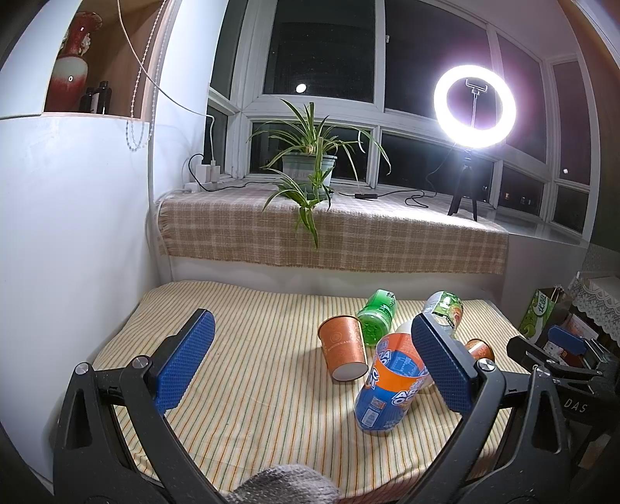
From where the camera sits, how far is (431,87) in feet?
3.290

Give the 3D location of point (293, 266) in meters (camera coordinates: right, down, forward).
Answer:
(-0.039, 0.041, 0.529)

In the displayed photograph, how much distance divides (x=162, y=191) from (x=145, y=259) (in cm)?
17.5

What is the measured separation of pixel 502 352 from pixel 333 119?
1199 millimetres

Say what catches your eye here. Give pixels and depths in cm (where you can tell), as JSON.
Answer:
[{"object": "checked cloth ledge", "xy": [333, 232], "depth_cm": 50.2}, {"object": "brown paper cup", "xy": [343, 347], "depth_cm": 30.0}, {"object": "potted plant", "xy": [310, 166]}, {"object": "ring light", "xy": [474, 106]}, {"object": "white wall", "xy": [78, 232]}, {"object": "striped table", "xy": [240, 349], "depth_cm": 34.3}]

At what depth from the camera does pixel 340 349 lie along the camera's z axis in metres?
0.300

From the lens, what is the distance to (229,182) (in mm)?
923

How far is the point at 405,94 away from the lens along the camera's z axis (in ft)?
3.388

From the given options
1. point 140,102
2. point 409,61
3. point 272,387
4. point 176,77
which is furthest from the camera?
point 409,61

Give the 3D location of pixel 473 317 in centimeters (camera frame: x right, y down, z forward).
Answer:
(38.5, 16.4, 44.8)

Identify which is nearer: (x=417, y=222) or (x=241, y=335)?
(x=241, y=335)

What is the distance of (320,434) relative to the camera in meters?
0.214

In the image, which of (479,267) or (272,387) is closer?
(272,387)

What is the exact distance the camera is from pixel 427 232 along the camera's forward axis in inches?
19.82

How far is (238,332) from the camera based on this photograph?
1.245 ft

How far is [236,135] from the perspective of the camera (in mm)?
1066

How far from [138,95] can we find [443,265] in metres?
0.818

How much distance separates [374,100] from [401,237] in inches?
36.80
